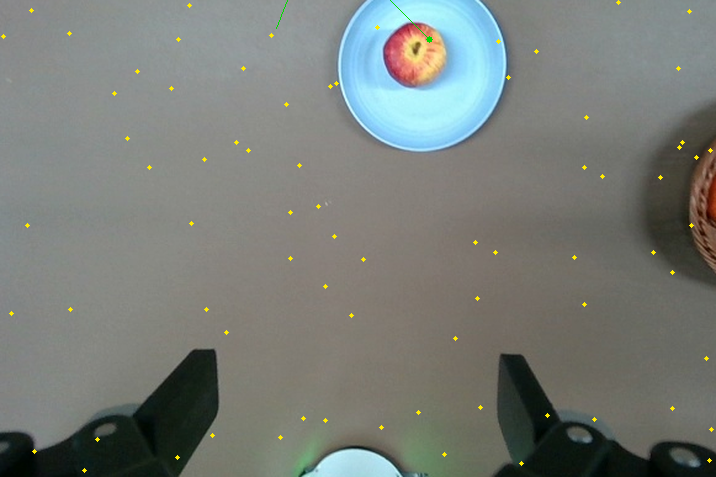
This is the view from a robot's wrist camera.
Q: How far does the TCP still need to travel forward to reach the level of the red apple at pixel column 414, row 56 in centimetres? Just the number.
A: 38.0
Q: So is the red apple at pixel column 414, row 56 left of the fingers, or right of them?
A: right
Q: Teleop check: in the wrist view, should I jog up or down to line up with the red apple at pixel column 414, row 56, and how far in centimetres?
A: up 19.0
